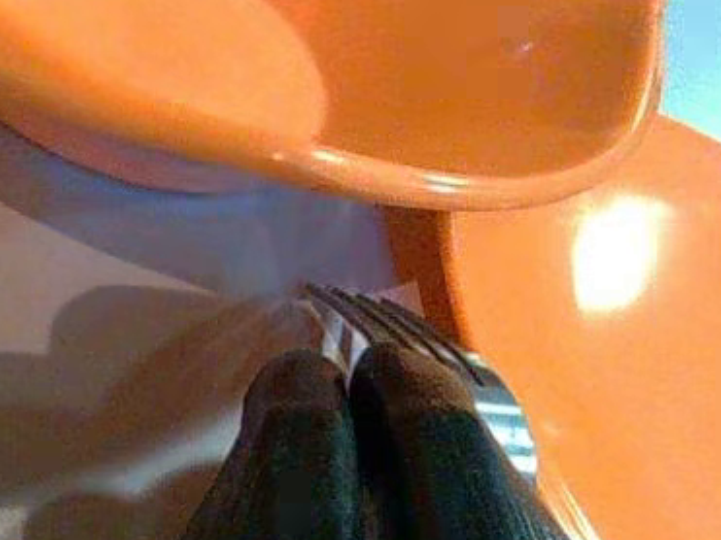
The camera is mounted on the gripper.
Operator: Now determine: point column 148, row 35 or point column 615, row 222, which is farther from the camera?
Robot: I'd go with point column 615, row 222.
Operator: If I drew a straight line from point column 117, row 350 to point column 335, row 6, how long would it be?
Robot: About 112 millimeters apart.
Operator: In this picture, how far from the camera is point column 591, row 373?
Robot: Estimated at 175 millimeters.
Operator: Is point column 665, row 379 at a shallower depth than point column 117, row 350?
Robot: Nope
Operator: Estimate the distance between the camera and point column 449, row 16.
Robot: It's 189 millimeters away.
